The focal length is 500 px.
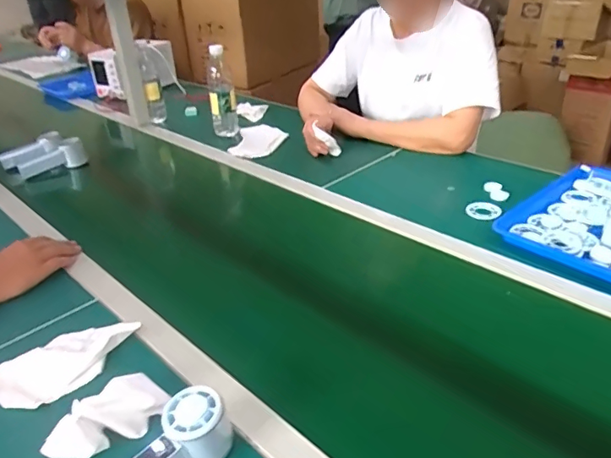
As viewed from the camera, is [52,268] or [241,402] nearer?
[241,402]

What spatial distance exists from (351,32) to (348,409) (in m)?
0.962

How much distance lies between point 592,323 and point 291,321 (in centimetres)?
66.8

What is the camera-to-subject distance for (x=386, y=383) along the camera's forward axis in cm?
112.8

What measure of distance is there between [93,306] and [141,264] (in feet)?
3.223

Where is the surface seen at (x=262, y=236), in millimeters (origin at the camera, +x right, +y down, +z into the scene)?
(-81, 14, 947)

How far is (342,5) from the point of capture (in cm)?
221.5

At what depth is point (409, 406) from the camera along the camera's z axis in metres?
1.152

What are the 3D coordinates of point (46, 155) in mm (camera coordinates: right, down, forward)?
(-618, -174, 1194)

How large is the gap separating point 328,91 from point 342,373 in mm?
784

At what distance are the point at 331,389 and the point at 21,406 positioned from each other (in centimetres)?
65.5

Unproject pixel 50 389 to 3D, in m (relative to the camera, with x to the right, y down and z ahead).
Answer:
(-0.298, 0.187, 0.585)

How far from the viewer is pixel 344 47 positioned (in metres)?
1.382

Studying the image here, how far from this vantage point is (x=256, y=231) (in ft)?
3.079

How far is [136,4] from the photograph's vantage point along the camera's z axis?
2426 millimetres

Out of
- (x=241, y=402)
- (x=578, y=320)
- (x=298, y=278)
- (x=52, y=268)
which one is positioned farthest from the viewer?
(x=578, y=320)

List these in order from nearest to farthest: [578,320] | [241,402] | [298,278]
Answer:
[241,402] < [298,278] < [578,320]

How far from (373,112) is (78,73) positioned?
129.9 cm

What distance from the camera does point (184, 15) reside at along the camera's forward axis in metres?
2.629

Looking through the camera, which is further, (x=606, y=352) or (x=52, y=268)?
(x=606, y=352)

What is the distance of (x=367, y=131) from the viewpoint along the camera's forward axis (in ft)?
3.948

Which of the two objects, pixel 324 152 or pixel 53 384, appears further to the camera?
pixel 324 152

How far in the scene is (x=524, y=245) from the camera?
80.5 centimetres
